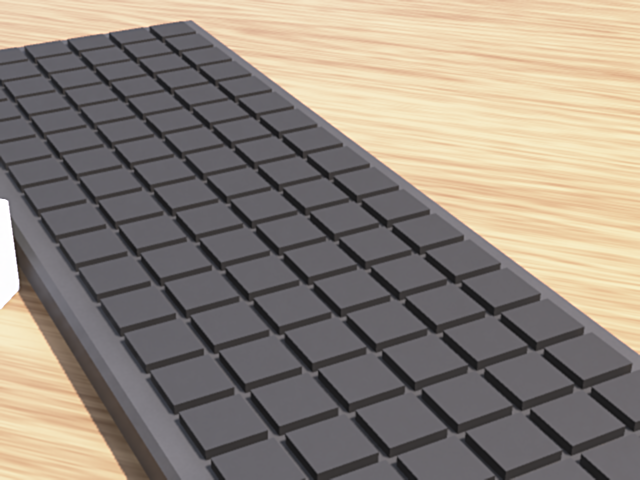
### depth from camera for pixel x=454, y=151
449mm.

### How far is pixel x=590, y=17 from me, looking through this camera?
592mm.

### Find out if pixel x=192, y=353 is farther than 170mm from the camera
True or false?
True.

